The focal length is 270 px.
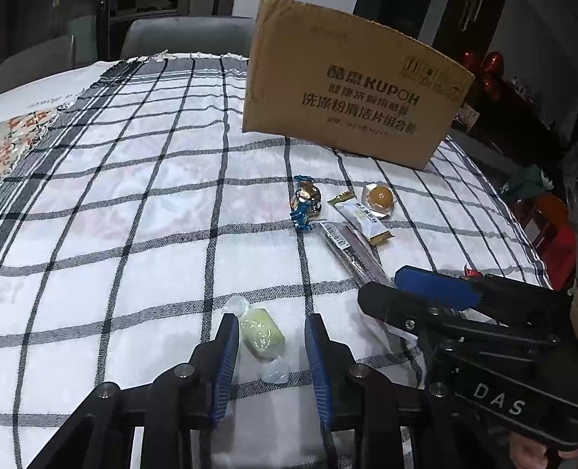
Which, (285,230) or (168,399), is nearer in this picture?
(168,399)

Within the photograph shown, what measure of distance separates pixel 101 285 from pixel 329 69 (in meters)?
0.246

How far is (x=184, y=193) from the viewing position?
19.1 centimetres

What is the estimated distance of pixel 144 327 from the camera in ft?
0.397

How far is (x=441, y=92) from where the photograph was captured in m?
0.221

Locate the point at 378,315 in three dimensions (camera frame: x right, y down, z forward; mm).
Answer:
(47, 42, 130)

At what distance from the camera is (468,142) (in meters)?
2.096

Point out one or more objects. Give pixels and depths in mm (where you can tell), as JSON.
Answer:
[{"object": "cardboard box", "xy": [355, 85], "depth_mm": 220}, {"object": "pale green wrapped candy", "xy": [262, 337], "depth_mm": 129}, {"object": "yellow jelly cup", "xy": [380, 198], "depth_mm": 225}, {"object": "long clear-wrapped brown bar", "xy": [351, 250]}]

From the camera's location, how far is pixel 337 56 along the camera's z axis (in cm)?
19.7

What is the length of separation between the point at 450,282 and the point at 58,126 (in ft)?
1.457

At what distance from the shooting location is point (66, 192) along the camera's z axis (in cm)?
16.6

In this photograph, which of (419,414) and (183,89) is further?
(183,89)

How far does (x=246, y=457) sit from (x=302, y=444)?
29 mm

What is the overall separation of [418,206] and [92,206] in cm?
30.0

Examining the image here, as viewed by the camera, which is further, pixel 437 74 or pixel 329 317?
pixel 437 74

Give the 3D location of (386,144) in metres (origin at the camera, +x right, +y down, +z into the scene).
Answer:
(0.112, -0.103, 0.277)

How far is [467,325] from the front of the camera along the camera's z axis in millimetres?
83

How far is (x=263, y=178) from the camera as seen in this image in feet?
0.730
